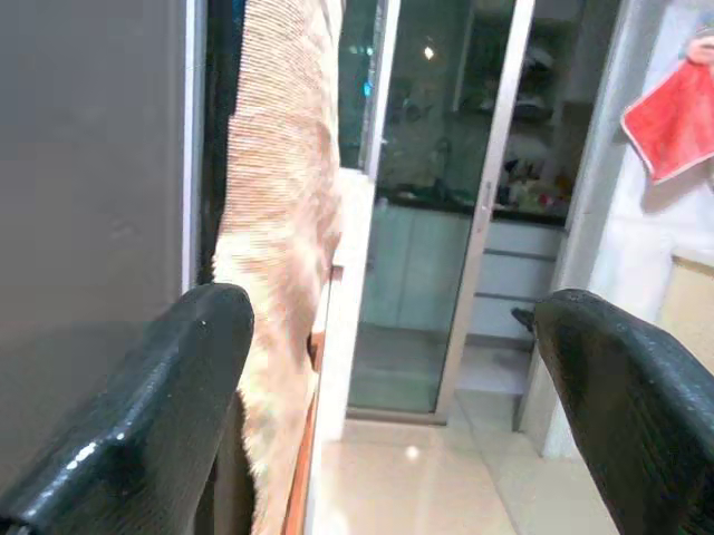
Comparing the spot at pixel (106, 383) and the spot at pixel (115, 96), the more distant object is the spot at pixel (115, 96).
The 3D distance between the spot at pixel (264, 41) and the spot at pixel (248, 66) comes to 14 mm.
Of the two, the spot at pixel (672, 98) and the spot at pixel (264, 41), the one nearest the camera is the spot at pixel (264, 41).
The camera sees the spot at pixel (187, 236) at a depth of 200 mm.
